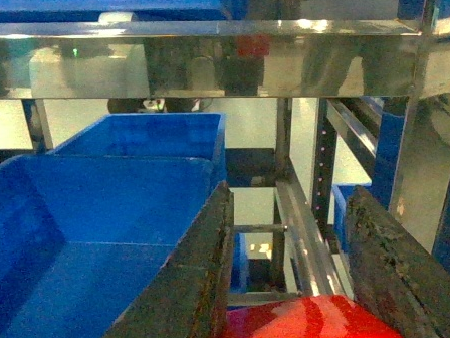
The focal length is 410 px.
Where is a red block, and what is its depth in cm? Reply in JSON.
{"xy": [310, 322], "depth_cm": 7.1}
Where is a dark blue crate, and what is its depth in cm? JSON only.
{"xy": [39, 246], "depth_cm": 67.8}
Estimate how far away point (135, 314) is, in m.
0.06
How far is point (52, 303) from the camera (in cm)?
56.5
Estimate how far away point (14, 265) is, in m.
0.63
